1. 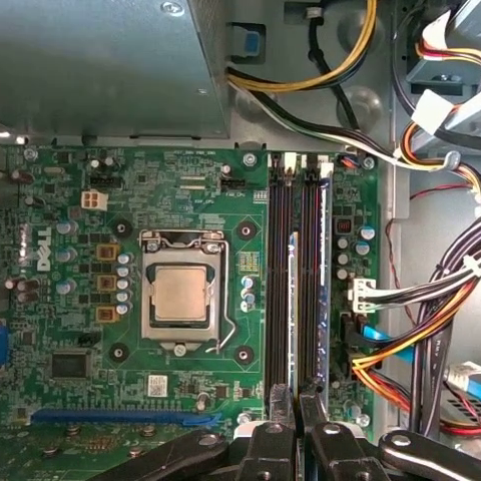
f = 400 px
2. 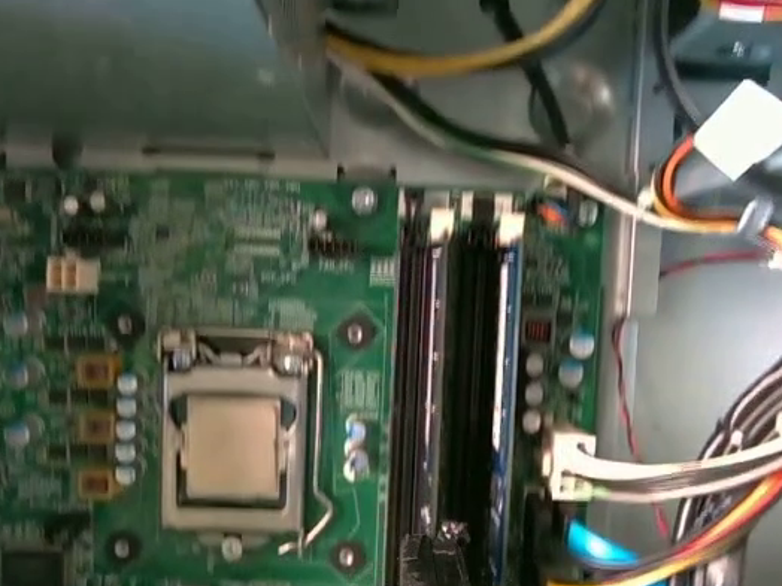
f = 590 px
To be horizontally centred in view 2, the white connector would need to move left.
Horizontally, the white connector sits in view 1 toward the left.
